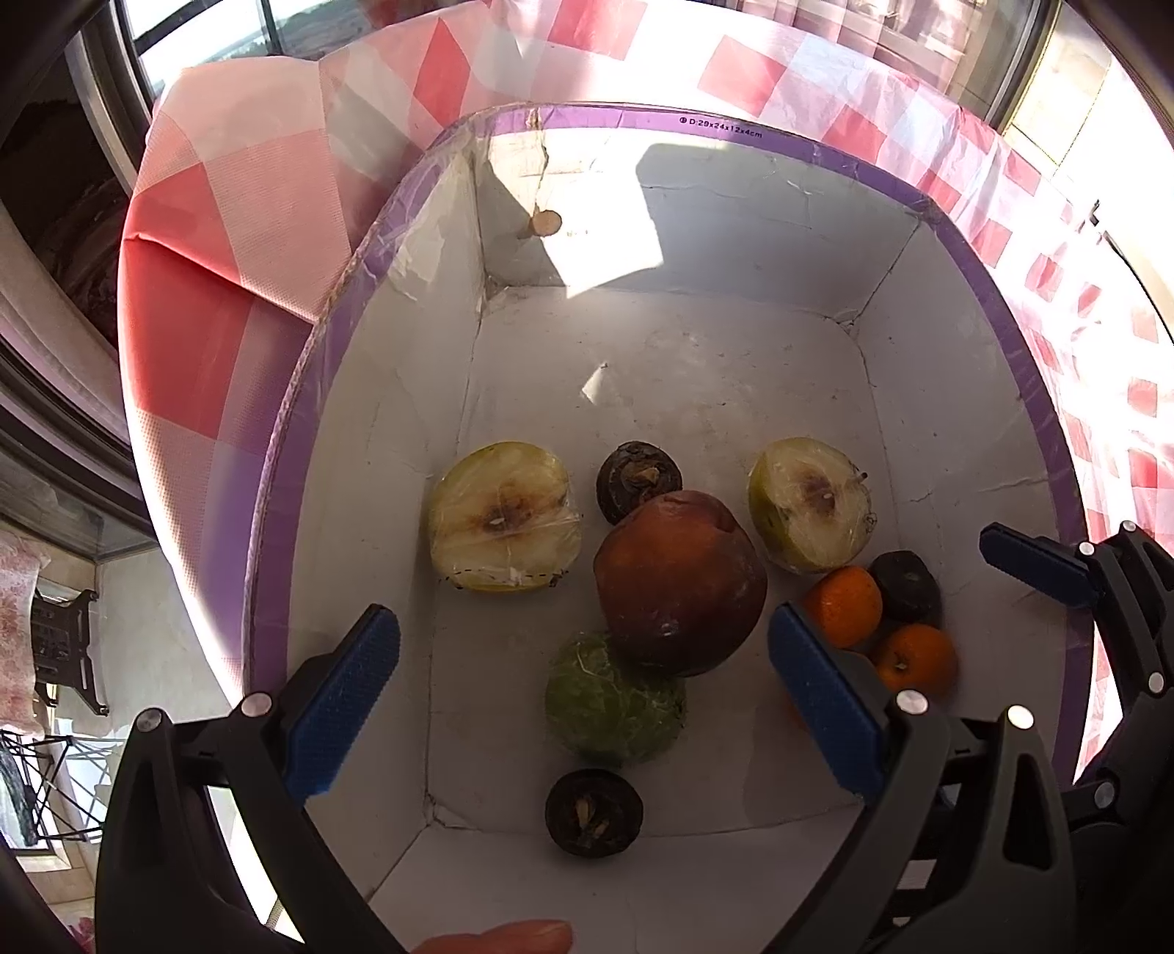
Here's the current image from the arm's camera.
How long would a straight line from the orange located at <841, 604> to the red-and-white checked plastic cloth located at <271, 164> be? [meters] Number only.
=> 0.244
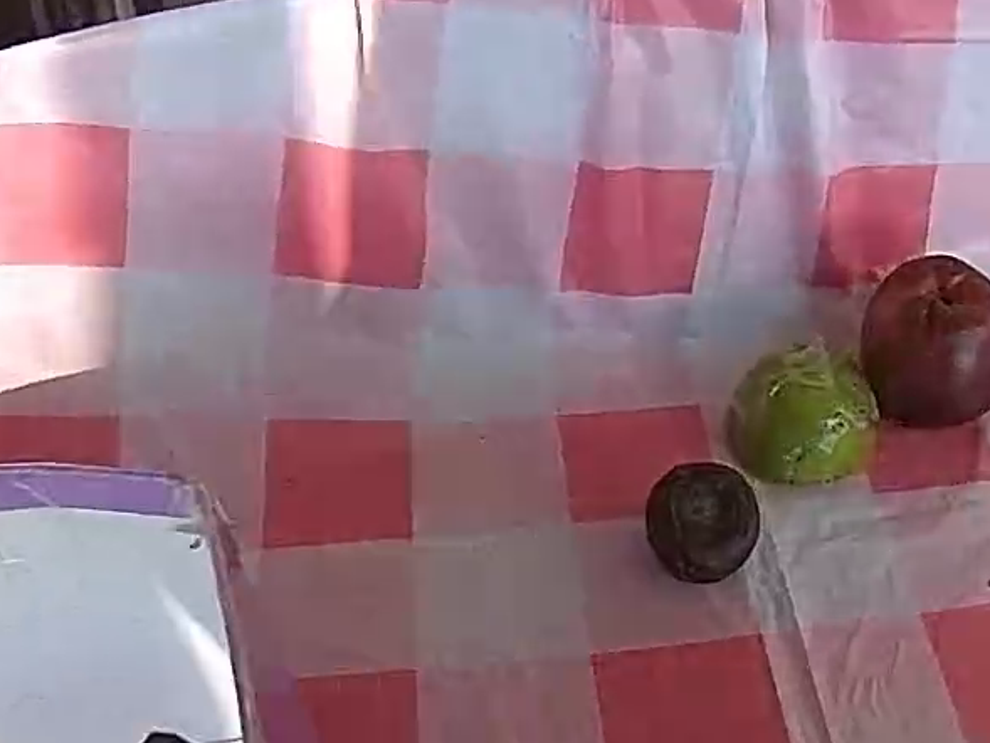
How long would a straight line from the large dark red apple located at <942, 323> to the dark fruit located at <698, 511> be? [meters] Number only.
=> 0.122
